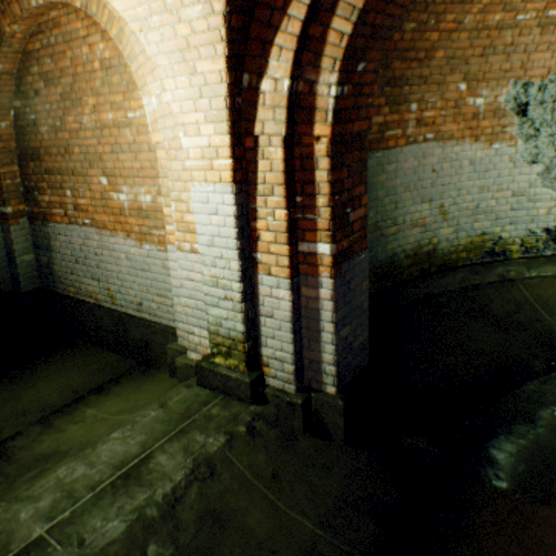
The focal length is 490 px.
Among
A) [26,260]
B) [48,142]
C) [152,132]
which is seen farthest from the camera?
[26,260]

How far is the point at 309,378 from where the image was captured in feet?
14.2

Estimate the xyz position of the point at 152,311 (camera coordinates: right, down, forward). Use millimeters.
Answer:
(-1496, 378, 5717)

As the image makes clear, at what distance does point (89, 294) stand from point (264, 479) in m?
3.78

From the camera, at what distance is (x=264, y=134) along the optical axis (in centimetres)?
360

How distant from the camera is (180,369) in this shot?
4889mm

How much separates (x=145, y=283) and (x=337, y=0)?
3.68 meters

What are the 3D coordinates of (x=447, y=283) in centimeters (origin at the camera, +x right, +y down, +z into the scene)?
(212, 3, 663)

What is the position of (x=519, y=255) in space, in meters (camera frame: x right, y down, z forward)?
(3.17, -0.34, 7.02)

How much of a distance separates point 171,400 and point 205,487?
1043mm

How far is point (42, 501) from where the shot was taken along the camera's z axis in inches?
129

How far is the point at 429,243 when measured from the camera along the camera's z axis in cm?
645

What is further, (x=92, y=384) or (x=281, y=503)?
(x=92, y=384)

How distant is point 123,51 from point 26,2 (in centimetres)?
168

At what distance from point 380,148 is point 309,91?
7.33 feet

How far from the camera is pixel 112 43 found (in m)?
4.78

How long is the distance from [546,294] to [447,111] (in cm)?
266

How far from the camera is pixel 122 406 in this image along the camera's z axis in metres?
4.82

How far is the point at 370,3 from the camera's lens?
317cm

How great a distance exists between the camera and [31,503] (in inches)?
128

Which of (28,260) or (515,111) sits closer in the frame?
(515,111)

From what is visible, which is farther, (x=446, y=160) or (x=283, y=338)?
(x=446, y=160)

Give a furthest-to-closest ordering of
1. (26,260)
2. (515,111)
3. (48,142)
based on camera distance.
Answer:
(26,260) → (515,111) → (48,142)
